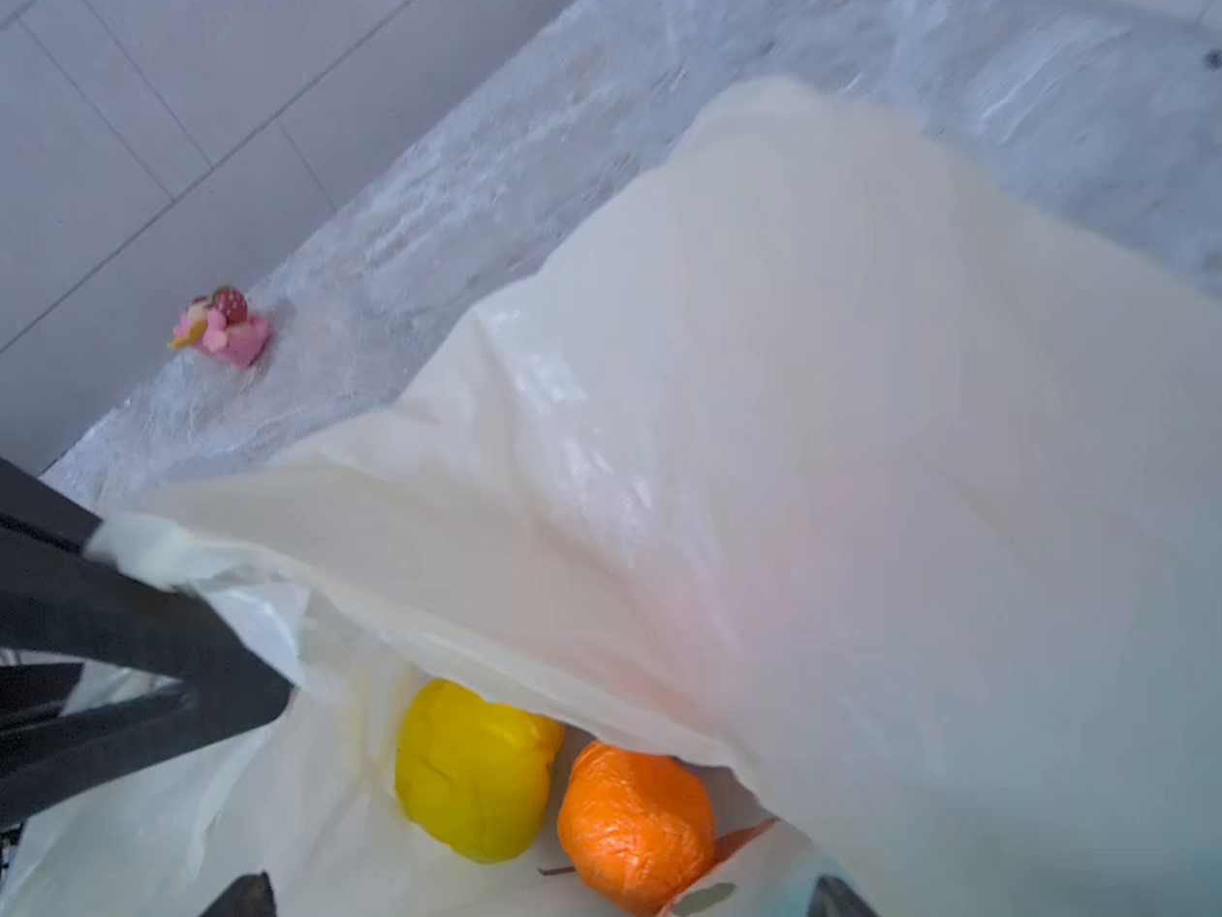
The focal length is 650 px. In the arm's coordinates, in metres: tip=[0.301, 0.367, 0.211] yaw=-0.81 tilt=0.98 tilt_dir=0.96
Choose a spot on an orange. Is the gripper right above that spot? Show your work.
Orange: pixel (635, 830)
Spot straight below the gripper: (659, 902)
Offset right in the picture ≈ -0.005 m
Offset up in the picture ≈ 0.020 m
Picture right, in the arm's axes = (cos(yaw), sin(yaw)) = (cos(-0.81), sin(-0.81)) = (0.689, -0.724)
Picture up, in the arm's axes = (-sin(yaw), cos(yaw)) = (0.724, 0.689)
Move = offset right * picture right + offset up * picture up = -0.005 * (0.689, -0.724) + 0.020 * (0.724, 0.689) = (0.011, 0.017) m
New position = tip + move = (0.301, 0.367) + (0.011, 0.017) = (0.312, 0.384) m
Distance to move = sqrt(0.011^2 + 0.017^2) = 0.02025 m
Lined up (within 0.02 m)? 0.02025 >= 0.02, so no
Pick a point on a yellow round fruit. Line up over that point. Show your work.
Yellow round fruit: pixel (472, 785)
Spot straight below the gripper: (659, 902)
Offset right in the picture ≈ -0.062 m
Offset up in the picture ≈ 0.036 m
Picture right, in the arm's axes = (cos(yaw), sin(yaw)) = (cos(-0.81), sin(-0.81)) = (0.689, -0.724)
Picture up, in the arm's axes = (-sin(yaw), cos(yaw)) = (0.724, 0.689)
Move = offset right * picture right + offset up * picture up = -0.062 * (0.689, -0.724) + 0.036 * (0.724, 0.689) = (-0.017, 0.070) m
New position = tip + move = (0.301, 0.367) + (-0.017, 0.070) = (0.284, 0.437) m
Distance to move = sqrt((-0.017)^2 + 0.070^2) = 0.072 m
Lined up before the move (within 0.02 m)? 0.072 >= 0.02, so no
